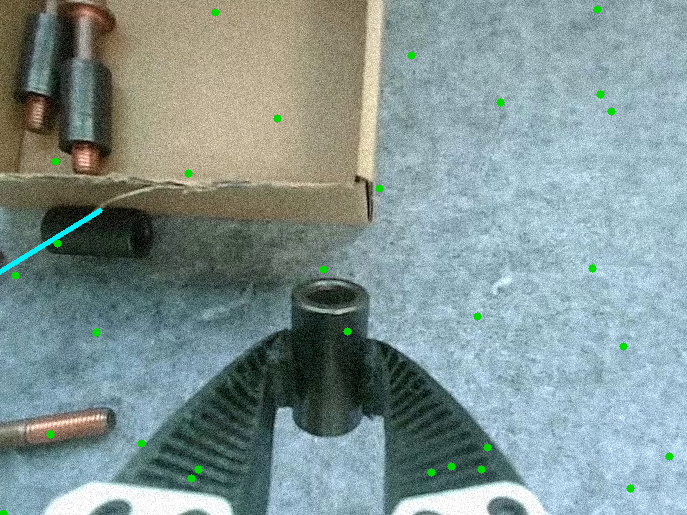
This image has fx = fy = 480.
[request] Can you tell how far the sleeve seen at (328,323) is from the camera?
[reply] about 10.8cm
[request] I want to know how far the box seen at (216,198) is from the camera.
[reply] about 16.0cm
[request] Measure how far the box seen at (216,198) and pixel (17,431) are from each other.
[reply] about 11.6cm
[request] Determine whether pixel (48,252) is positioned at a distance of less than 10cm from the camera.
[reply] no
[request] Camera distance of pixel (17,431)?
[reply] about 17.7cm
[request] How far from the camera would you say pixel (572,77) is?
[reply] about 20.2cm
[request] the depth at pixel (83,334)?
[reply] about 19.1cm
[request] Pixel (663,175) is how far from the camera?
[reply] about 19.3cm
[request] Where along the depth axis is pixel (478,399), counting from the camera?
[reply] about 18.0cm
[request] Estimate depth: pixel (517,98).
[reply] about 20.1cm
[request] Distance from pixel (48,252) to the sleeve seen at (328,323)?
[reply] about 15.0cm
